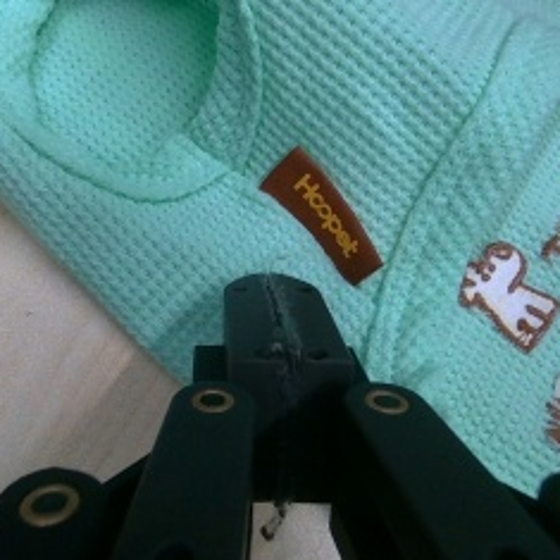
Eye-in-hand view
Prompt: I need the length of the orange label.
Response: 2.9 cm, roughly.

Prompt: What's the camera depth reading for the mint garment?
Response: Close to 11.4 cm.

